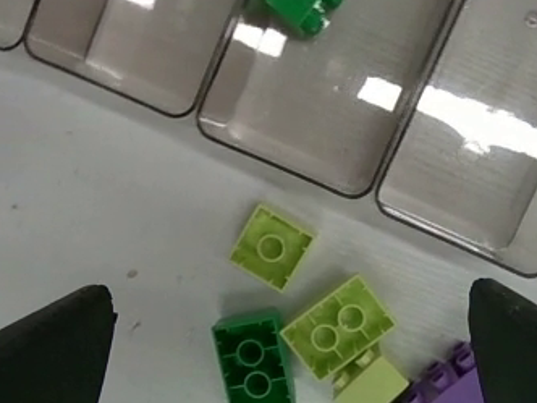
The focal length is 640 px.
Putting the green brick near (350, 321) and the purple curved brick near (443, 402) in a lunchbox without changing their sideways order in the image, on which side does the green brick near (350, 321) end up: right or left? Left
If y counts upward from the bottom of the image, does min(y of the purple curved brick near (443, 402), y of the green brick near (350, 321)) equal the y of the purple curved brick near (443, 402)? Yes
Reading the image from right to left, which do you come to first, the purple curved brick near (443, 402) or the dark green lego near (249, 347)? The purple curved brick
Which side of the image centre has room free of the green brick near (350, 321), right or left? Left
